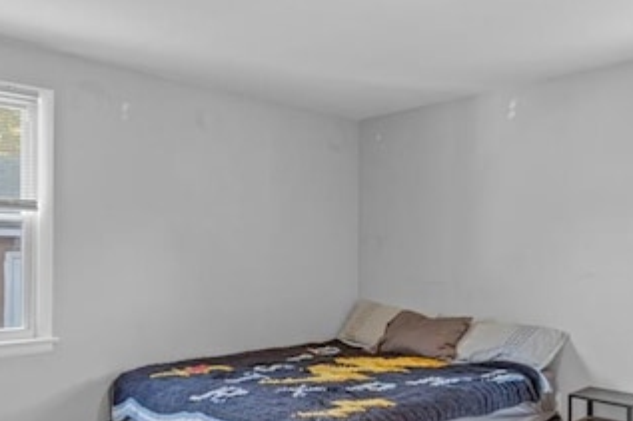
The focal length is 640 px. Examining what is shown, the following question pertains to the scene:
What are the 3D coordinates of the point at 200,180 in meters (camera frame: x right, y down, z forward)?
(-0.76, -0.19, 4.51)

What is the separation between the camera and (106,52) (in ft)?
12.8

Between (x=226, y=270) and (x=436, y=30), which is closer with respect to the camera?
(x=436, y=30)

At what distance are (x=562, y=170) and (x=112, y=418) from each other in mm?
3137

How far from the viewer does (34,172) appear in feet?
12.7

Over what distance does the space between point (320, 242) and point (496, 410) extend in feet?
7.33

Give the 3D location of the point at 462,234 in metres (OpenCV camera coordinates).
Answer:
(1.07, 0.18, 4.54)

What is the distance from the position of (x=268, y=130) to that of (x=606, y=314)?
2.73 meters

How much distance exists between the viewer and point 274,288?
4869 mm

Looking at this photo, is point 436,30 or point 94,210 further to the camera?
point 94,210

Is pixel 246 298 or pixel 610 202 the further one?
pixel 246 298

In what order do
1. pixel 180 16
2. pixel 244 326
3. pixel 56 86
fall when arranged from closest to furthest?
1. pixel 180 16
2. pixel 56 86
3. pixel 244 326

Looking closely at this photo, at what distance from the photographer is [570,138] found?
3905 mm

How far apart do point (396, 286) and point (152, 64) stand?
2.38 m

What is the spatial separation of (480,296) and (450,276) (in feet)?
1.01

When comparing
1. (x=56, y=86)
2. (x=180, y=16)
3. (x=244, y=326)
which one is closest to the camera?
(x=180, y=16)

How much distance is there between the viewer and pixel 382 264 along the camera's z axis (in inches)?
204

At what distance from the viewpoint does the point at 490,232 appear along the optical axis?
435 cm

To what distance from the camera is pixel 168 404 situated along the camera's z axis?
332 centimetres

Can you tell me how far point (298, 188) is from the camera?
199 inches

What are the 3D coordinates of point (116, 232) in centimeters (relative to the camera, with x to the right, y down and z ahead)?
(-120, 15, 410)

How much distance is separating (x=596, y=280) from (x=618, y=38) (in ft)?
4.63

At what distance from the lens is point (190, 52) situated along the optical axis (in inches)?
151
